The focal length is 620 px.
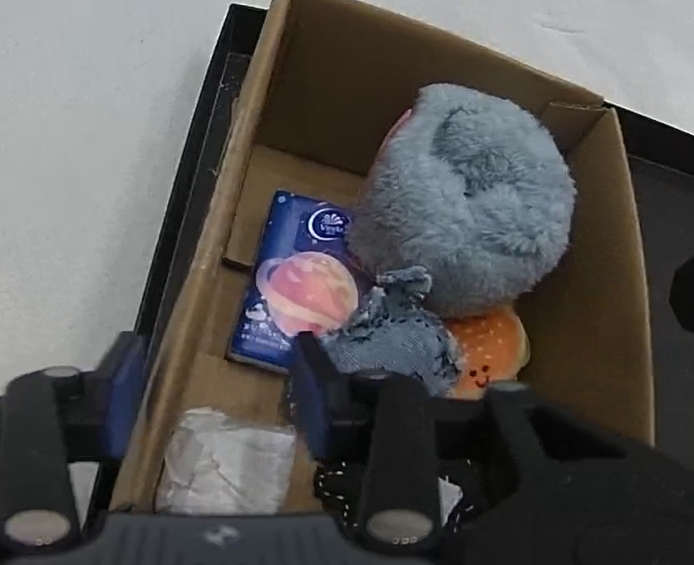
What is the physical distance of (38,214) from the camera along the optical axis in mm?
256

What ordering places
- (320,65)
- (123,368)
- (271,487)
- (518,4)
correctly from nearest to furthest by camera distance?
(123,368)
(271,487)
(320,65)
(518,4)

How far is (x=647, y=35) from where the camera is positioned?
50.1cm

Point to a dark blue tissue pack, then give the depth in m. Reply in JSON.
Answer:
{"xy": [294, 284], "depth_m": 0.228}

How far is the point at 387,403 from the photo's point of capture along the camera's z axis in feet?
0.328

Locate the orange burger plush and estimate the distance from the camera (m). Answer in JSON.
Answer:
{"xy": [489, 352], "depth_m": 0.240}

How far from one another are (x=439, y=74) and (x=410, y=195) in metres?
0.066

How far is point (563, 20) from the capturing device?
1.526 feet

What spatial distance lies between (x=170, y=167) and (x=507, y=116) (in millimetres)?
161

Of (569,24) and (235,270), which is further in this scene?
(569,24)

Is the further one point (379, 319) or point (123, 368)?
point (379, 319)

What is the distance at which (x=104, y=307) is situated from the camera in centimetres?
24.7

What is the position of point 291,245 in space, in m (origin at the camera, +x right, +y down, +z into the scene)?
(-0.021, -0.014, 0.235)

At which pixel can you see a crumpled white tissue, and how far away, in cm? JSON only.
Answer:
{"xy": [227, 460], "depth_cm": 19.3}

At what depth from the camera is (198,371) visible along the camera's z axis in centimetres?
22.6

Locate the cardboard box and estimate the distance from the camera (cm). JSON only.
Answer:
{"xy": [426, 52], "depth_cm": 23.2}

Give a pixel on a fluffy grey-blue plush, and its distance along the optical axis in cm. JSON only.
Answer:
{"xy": [467, 201], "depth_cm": 21.0}

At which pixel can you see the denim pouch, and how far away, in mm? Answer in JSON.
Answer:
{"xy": [388, 339], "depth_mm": 216}

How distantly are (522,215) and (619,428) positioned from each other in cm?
8.0

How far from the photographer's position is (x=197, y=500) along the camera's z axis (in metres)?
0.185

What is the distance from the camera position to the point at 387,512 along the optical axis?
0.070m

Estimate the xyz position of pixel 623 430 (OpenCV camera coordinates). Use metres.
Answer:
(0.094, 0.051, 0.190)

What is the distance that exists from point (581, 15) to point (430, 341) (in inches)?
15.62
